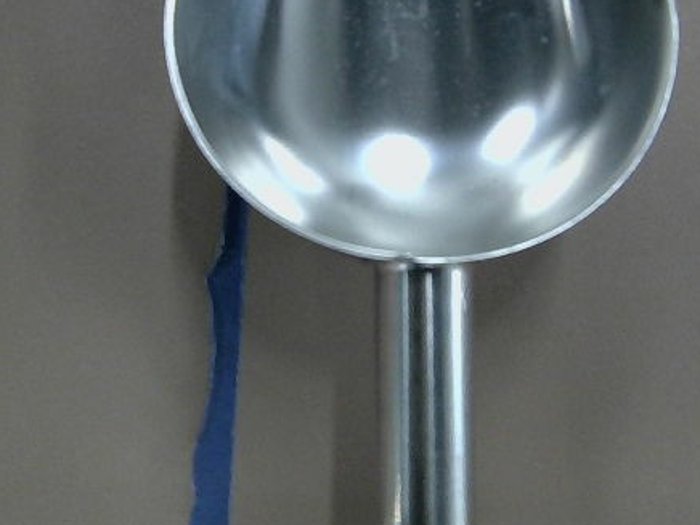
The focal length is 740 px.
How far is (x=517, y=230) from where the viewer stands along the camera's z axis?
0.143m

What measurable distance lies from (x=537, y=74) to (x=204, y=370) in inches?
4.13

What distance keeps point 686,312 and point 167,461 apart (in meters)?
0.134

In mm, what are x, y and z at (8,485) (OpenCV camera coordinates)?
(-84, 55, 187)

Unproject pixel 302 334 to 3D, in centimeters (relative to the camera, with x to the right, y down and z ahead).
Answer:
(-1.2, 1.8, 18.5)

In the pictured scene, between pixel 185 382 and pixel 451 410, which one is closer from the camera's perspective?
pixel 451 410

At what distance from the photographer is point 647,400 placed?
18.7 cm

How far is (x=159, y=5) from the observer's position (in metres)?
0.179

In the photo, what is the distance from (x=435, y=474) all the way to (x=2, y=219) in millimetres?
120

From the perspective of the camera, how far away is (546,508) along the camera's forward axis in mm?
189

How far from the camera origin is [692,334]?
0.186 meters

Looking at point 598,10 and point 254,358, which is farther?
point 254,358

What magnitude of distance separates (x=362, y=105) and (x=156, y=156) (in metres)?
0.057

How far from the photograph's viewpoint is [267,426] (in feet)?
0.612

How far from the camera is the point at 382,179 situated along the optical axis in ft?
0.496

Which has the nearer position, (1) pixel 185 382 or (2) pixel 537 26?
(2) pixel 537 26

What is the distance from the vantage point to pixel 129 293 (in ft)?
0.603

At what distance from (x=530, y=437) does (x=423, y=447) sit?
58mm

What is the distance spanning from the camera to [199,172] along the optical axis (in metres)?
0.182

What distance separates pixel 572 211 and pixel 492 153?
22 millimetres

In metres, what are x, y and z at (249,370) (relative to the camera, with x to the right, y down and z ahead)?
(-0.025, 0.027, 0.185)
